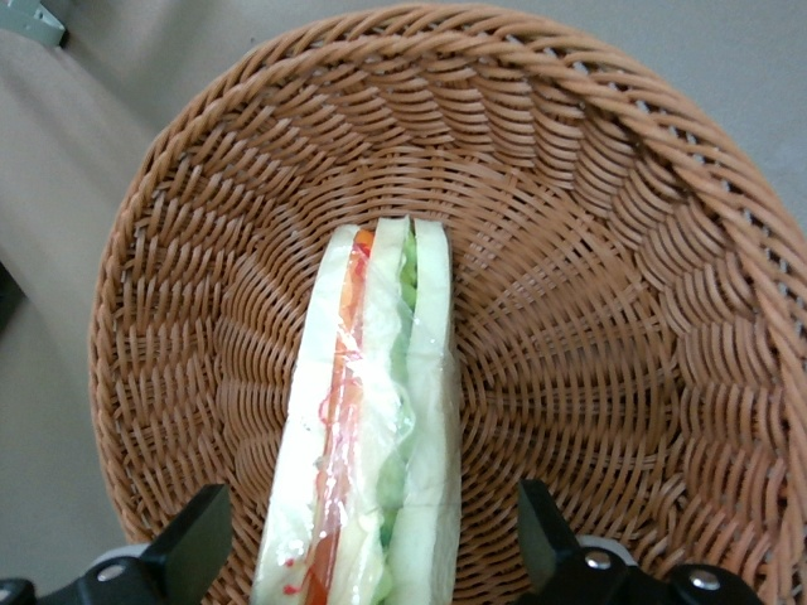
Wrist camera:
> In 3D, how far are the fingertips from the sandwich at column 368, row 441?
30 millimetres
